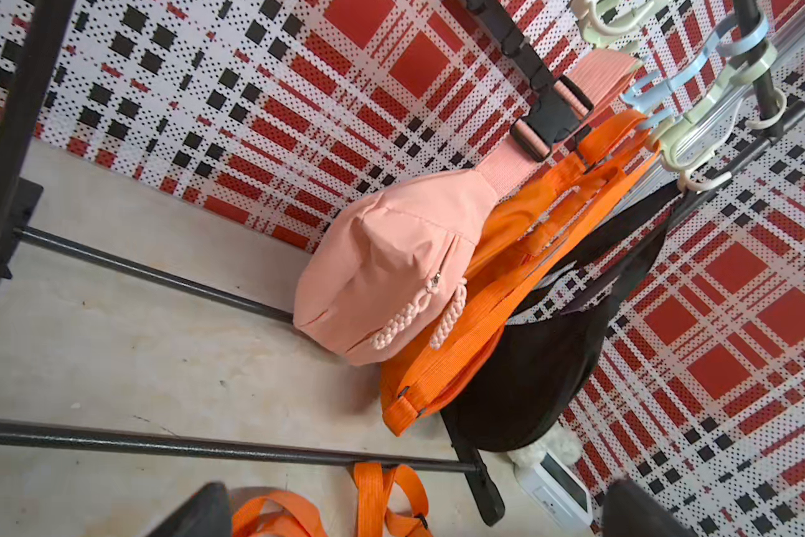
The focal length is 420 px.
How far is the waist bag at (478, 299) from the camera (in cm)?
43.0
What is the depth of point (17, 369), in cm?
31.9
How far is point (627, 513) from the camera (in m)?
0.083
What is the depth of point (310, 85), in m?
0.586
